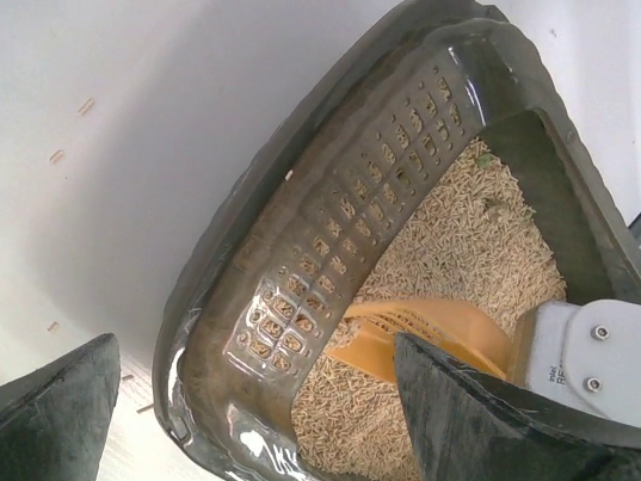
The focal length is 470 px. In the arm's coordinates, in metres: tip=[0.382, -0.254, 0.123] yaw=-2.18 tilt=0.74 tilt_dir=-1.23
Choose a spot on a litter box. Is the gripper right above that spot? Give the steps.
Litter box: pixel (443, 74)
Going straight down, the gripper lands at: (212, 312)
Gap right in the image ≈ 0.113 m
Gap up in the image ≈ 0.091 m
Image right, in the arm's axes = (cos(yaw), sin(yaw)) = (cos(-2.18), sin(-2.18)) = (-0.572, -0.820)
Image up, in the arm's axes = (-sin(yaw), cos(yaw)) = (0.820, -0.572)
Move = gap right × image right + gap up × image up = 0.113 × (-0.572, -0.820) + 0.091 × (0.820, -0.572) = (0.010, -0.145) m
Target = tip + move = (0.382, -0.254) + (0.010, -0.145) = (0.392, -0.399) m
Distance to move = √(0.010² + (-0.145)²) = 0.145 m
Lined up (within 0.02 m)? 0.145 ≥ 0.02, so no
